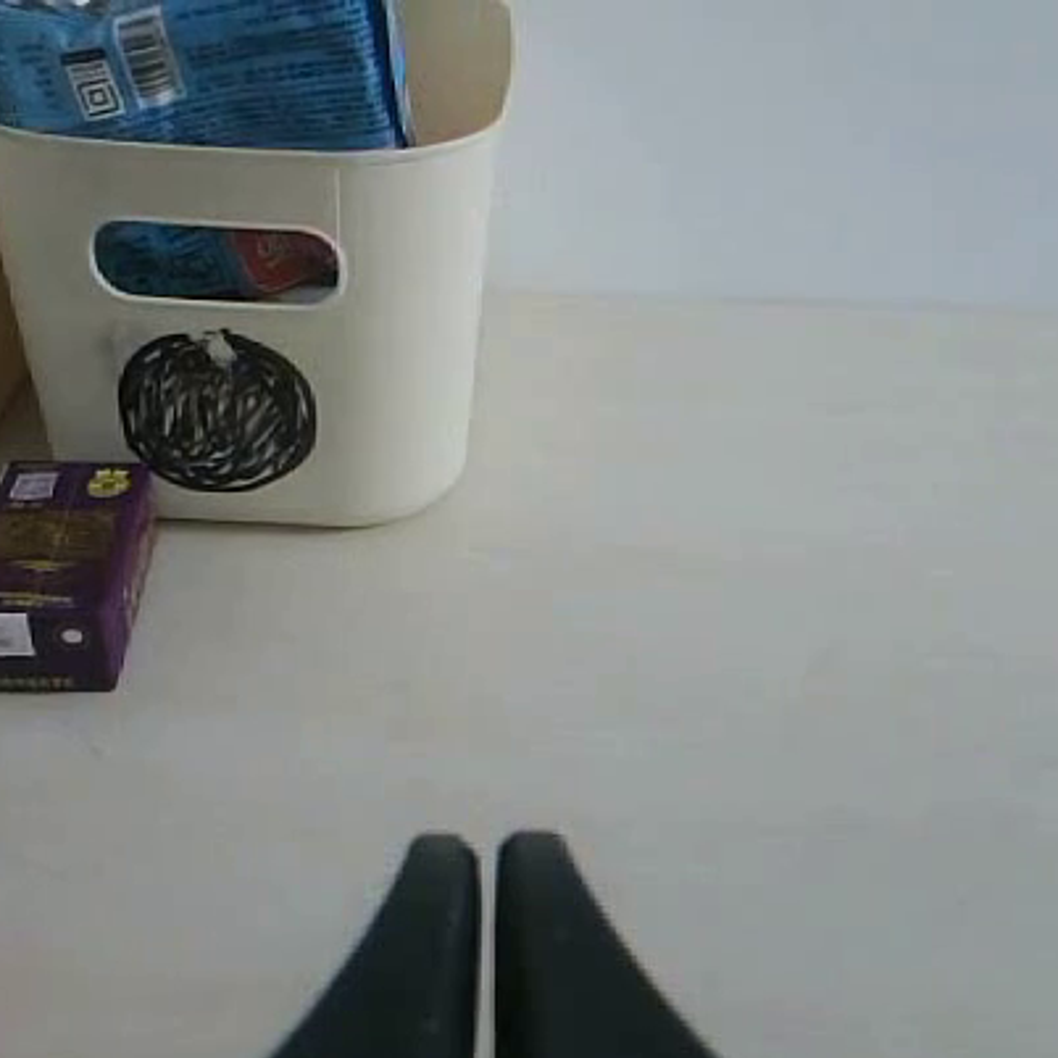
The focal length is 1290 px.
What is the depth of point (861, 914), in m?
0.339
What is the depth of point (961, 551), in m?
0.479
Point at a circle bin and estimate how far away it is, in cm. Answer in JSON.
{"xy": [361, 446], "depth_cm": 45.1}
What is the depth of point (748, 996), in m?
0.316
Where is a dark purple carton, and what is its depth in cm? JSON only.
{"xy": [32, 617], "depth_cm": 38.2}
